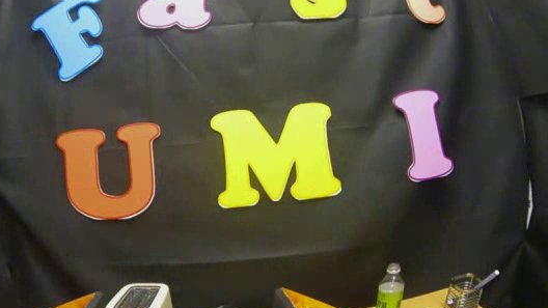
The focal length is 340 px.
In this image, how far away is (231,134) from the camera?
2.861 feet

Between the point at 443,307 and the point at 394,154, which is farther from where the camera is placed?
the point at 394,154

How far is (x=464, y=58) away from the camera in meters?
0.935

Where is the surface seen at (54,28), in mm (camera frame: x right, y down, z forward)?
(-682, -474, 826)

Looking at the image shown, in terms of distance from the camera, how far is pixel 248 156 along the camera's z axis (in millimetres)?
874

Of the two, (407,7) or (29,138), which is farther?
(407,7)

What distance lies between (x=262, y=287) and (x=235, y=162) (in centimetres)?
40.4

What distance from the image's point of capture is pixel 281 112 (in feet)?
2.956

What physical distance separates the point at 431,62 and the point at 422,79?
0.075 meters

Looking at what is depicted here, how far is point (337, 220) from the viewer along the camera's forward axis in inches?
35.11

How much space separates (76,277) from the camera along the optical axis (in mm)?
776

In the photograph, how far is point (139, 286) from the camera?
68.4 centimetres

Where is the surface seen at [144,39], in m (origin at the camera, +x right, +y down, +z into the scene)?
(-0.362, -0.384, 0.862)

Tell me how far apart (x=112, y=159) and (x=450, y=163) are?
1.001 meters

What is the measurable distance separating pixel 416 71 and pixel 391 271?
0.669m

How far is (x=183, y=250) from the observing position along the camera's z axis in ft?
2.728

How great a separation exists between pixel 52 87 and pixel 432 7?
1291 millimetres

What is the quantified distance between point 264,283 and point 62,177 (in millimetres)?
665

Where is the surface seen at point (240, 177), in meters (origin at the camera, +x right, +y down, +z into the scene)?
(-0.087, 0.071, 0.868)

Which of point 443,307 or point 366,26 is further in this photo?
point 366,26

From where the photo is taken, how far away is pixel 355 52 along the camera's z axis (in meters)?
0.942
